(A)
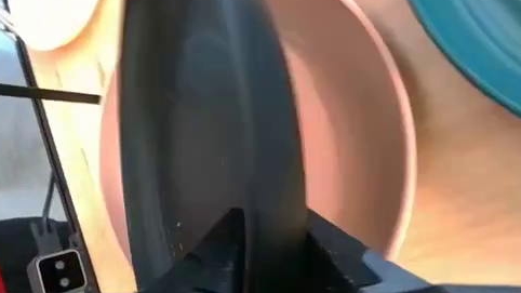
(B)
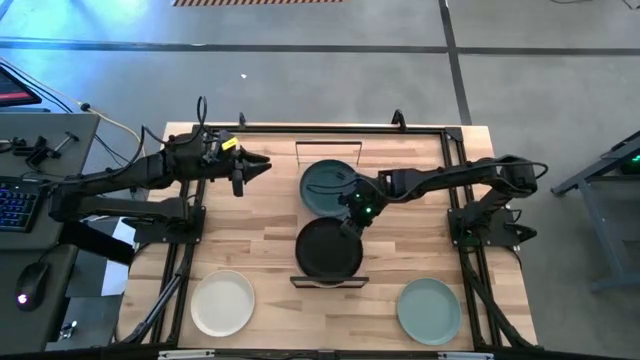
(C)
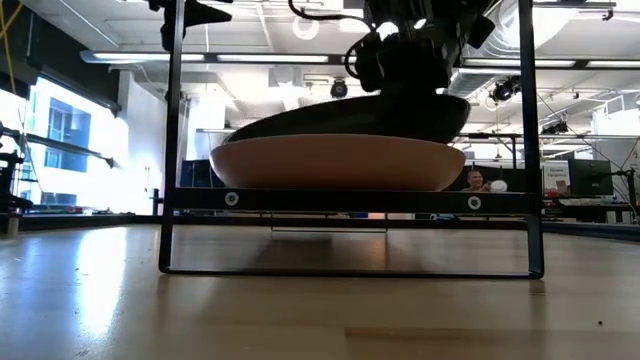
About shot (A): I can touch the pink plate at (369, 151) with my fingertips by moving 5cm to the right, 1cm up and 5cm forward.
